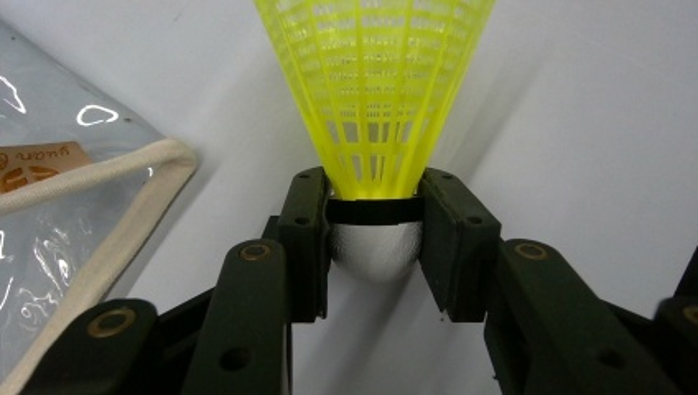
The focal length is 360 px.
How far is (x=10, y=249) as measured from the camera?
123 mm

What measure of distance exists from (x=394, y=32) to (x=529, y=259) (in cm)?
5.1

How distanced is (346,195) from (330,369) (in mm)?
63

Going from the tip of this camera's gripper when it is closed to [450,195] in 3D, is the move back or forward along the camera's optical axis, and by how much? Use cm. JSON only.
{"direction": "back", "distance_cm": 2.8}

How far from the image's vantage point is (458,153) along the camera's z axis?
0.122 meters

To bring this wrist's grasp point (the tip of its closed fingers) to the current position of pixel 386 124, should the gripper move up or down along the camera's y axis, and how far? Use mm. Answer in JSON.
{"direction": "up", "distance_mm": 23}

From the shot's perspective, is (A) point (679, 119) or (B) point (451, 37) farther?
(A) point (679, 119)

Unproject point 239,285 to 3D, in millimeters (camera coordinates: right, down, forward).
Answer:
(-20, 16, 63)

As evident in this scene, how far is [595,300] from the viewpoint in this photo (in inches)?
2.32

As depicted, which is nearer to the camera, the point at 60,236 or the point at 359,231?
the point at 359,231

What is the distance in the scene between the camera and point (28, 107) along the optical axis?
13.2 centimetres

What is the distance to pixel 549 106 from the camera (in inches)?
4.88

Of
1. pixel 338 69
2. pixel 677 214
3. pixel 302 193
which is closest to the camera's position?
pixel 338 69

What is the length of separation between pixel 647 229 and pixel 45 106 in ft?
0.705

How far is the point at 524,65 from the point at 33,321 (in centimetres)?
18.9

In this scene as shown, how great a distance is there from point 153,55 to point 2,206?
74 millimetres

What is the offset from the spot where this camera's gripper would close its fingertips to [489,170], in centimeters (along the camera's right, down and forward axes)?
(3.8, -1.7, 0.7)

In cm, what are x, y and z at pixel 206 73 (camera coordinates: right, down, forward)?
(-5.3, -4.7, 13.3)

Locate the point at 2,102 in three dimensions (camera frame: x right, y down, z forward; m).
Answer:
(-0.130, -0.036, 0.133)

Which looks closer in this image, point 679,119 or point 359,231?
point 359,231

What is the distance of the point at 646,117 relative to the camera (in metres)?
0.121

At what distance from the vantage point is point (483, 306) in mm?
80

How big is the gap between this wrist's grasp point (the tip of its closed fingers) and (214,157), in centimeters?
6.2

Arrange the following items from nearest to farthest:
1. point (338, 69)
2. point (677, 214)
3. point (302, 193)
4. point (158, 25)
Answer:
1. point (338, 69)
2. point (302, 193)
3. point (677, 214)
4. point (158, 25)

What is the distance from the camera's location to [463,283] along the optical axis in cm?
7.7

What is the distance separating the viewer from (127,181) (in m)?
0.126
